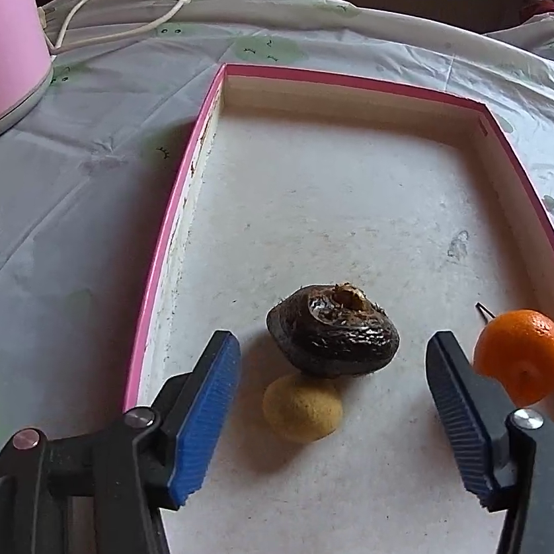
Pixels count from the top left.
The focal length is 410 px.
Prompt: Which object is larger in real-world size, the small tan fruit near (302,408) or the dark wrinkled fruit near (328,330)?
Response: the dark wrinkled fruit

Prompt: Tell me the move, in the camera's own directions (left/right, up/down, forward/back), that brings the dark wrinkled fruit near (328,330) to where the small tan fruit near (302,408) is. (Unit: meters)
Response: left by 0.008 m, down by 0.025 m, back by 0.007 m

